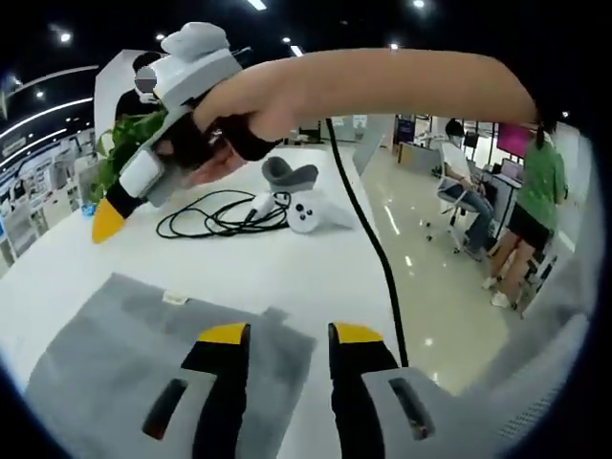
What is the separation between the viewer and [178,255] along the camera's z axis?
30.1 centimetres

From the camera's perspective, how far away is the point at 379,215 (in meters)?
2.28

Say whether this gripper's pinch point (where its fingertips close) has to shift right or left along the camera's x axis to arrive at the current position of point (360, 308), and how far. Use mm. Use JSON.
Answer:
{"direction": "right", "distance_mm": 78}

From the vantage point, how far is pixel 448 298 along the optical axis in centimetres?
114.6

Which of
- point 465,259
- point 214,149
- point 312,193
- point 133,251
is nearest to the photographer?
point 214,149

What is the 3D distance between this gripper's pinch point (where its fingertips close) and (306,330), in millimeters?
94

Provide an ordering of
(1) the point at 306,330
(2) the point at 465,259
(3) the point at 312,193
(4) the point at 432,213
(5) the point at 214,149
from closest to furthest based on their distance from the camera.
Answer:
(5) the point at 214,149, (1) the point at 306,330, (3) the point at 312,193, (2) the point at 465,259, (4) the point at 432,213

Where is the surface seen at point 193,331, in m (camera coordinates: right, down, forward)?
(-0.115, 0.110, 0.183)

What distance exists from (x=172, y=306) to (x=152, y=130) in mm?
362

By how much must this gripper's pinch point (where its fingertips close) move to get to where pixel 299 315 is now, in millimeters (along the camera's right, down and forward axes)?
(5, 44, 93)

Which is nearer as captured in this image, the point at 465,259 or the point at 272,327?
the point at 272,327

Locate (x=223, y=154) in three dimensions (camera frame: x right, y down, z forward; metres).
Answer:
(-0.064, -0.067, 0.159)

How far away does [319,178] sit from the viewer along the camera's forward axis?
69.9 cm

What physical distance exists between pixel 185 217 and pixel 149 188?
352 millimetres

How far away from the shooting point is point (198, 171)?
15.3 centimetres

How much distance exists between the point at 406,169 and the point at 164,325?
17.951 feet

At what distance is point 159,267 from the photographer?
0.27 m

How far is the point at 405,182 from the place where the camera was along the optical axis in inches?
138.42

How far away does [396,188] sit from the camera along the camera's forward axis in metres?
3.15

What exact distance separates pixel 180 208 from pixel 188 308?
344 millimetres

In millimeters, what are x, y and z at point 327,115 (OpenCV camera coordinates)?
(20, -79, 120)

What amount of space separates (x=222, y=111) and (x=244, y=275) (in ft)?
0.70

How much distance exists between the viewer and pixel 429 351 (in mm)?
838

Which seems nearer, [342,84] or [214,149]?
[342,84]

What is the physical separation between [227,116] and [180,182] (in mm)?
61

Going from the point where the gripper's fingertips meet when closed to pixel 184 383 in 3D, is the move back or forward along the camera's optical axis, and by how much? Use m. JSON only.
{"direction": "back", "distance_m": 0.075}

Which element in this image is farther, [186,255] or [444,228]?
[444,228]
